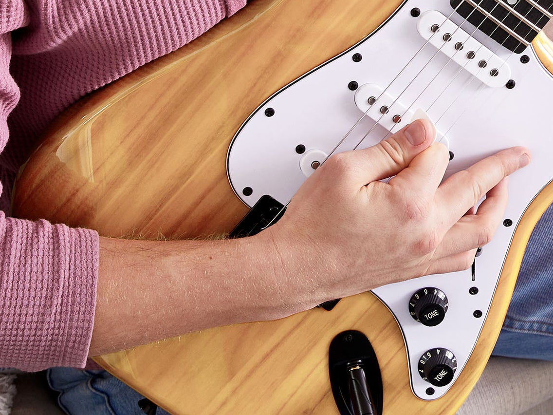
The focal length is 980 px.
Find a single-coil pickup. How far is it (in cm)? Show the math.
Pixel: (463, 49)
Opposite edges: (419, 16), (507, 81)
Span in the image = √((507 − 419)² + (81 − 16)²) = 109 px
Real span ≈ 7.5 cm
Depth = focal length × real span ÷ span in the image = 980 × 7.5 ÷ 109 = 67.4 cm
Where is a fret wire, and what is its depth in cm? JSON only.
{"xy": [505, 5], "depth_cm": 66.6}
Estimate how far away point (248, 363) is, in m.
0.70
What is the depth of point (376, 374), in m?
0.71
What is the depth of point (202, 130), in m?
0.68
